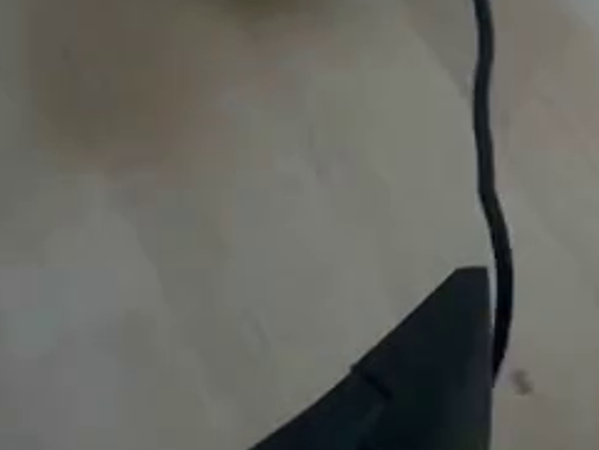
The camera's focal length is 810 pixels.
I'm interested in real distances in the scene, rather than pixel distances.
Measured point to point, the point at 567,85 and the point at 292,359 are 10.0 cm apart.
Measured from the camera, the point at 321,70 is 21.1 cm away.
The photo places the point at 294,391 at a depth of 18.4 cm.
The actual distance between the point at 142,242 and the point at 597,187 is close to 11.0 cm.
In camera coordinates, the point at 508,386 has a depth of 18.0 cm.
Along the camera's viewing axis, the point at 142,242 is 19.8 cm out.
